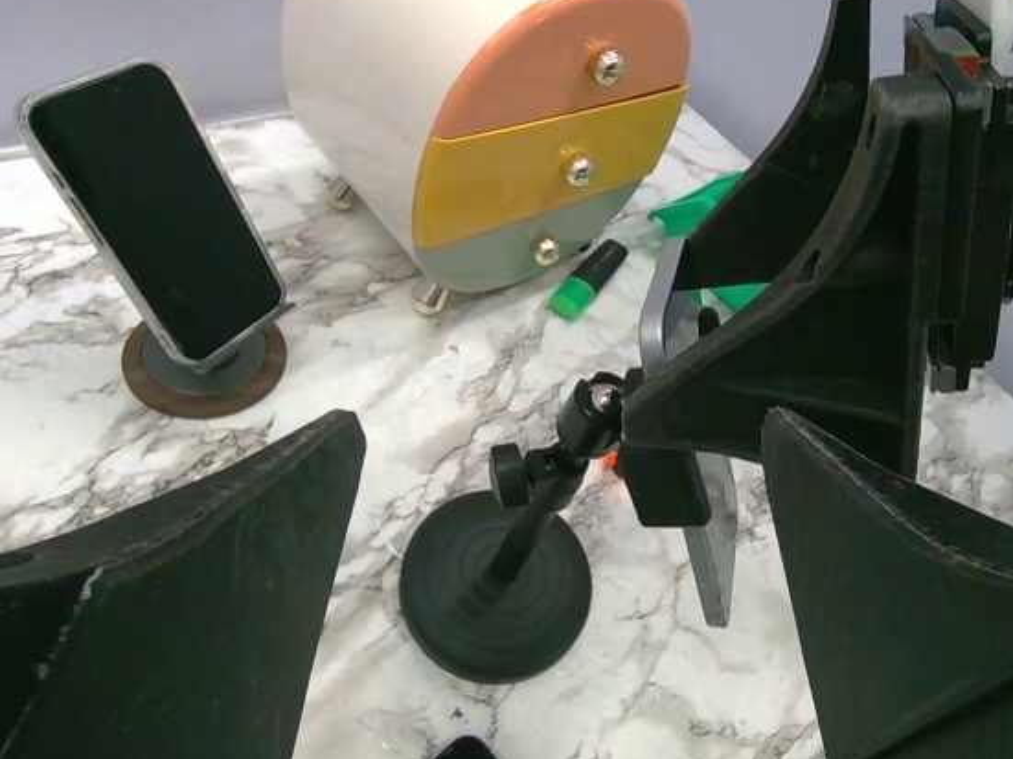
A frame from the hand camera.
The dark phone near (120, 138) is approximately 2.9 in in width.
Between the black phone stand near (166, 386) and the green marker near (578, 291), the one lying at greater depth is the green marker.
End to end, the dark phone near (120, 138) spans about 5.7 in.
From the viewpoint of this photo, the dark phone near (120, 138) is 13.6 in away.
